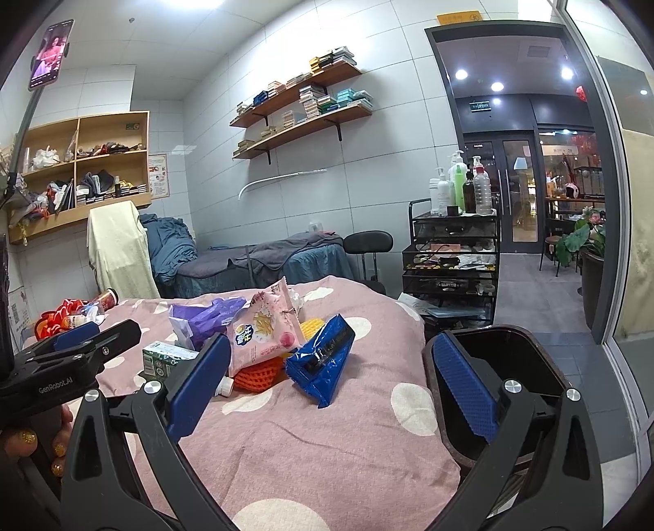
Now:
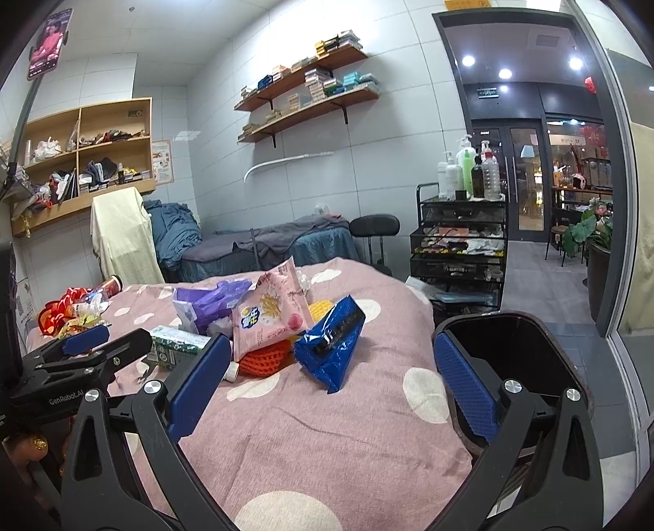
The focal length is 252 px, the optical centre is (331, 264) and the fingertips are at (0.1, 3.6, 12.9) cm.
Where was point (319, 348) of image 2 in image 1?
[310, 364]
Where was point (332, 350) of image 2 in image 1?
[323, 367]
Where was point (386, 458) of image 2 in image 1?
[373, 469]
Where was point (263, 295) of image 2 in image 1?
[257, 313]
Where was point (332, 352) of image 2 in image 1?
[322, 369]
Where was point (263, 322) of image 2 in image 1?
[257, 339]
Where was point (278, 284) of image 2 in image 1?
[271, 303]
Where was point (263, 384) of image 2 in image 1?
[256, 399]
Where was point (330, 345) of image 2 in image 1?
[320, 362]
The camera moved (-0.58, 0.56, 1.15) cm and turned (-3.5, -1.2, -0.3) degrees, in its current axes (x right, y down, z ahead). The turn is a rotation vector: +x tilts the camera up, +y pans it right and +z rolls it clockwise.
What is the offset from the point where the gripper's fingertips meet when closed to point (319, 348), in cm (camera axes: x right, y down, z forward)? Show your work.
Match in image 1: (310, 364)
Lens distortion: small
Corrected for the turn = (310, 364) rotated by (3.5, 1.2, 0.3) degrees = (315, 346)
Shift in x = 315 - 319 = -4 px, too small to triangulate
Depth by eye ≈ 23.2 cm
Right of the camera ≈ -1.2 cm
Down from the camera ≈ 8.1 cm
Offset = (right, down, depth) - fingertips = (-1.2, 8.1, 23.2) - (0.1, 3.6, 12.9) = (-1.3, 4.5, 10.3) cm
Between the fingers? no
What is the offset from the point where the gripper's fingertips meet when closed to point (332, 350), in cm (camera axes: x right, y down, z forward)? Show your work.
Match in image 1: (323, 367)
Lens distortion: small
Corrected for the turn = (323, 367) rotated by (3.5, 1.2, 0.3) degrees = (328, 349)
Shift in x = 328 - 332 = -4 px, too small to triangulate
Depth by eye ≈ 23.4 cm
Right of the camera ≈ 0.1 cm
Down from the camera ≈ 8.4 cm
Offset = (right, down, depth) - fingertips = (0.1, 8.4, 23.4) - (0.1, 3.6, 12.9) = (0.0, 4.8, 10.5) cm
Between the fingers? no
